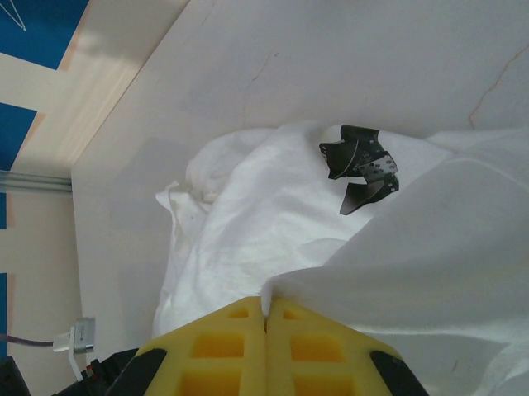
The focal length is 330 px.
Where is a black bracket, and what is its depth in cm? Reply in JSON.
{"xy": [359, 165], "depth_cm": 27.2}
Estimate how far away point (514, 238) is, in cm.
21.6
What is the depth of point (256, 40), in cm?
41.7
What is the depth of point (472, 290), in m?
0.211
